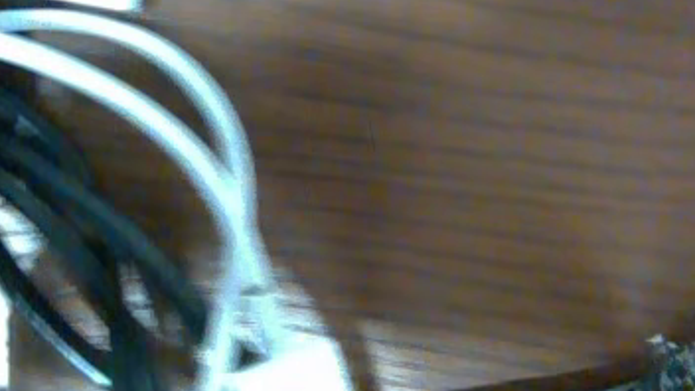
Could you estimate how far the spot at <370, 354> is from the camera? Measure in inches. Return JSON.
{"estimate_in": 4.0}
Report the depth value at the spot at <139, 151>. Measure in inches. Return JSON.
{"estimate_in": 3.6}
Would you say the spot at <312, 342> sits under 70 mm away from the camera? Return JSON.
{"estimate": false}
